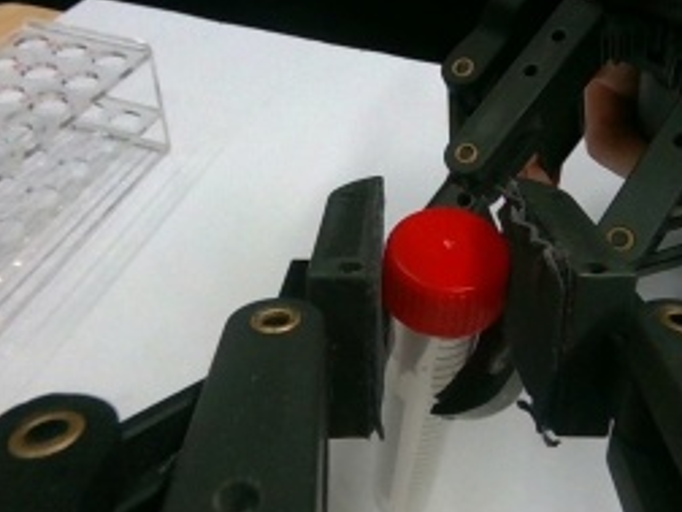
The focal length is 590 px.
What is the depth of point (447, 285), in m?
0.089
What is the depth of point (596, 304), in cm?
7.3
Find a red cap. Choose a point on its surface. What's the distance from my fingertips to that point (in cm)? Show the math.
Where the fingertips would meet: pixel (439, 248), depth ~ 11.4 cm
Red cap: pixel (447, 253), depth ~ 9.4 cm
Ahead = object depth - fingertip depth = 9.4 - 11.4 = -2.0 cm
Right of the fingertips ~ 0.0 cm
Down from the fingertips ~ 0.0 cm
Distance = sqrt(ahead**2 + right**2 + down**2) = sqrt((-2.0)**2 + 0.0**2 + 0.0**2) = 2.0 cm
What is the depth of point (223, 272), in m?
0.301
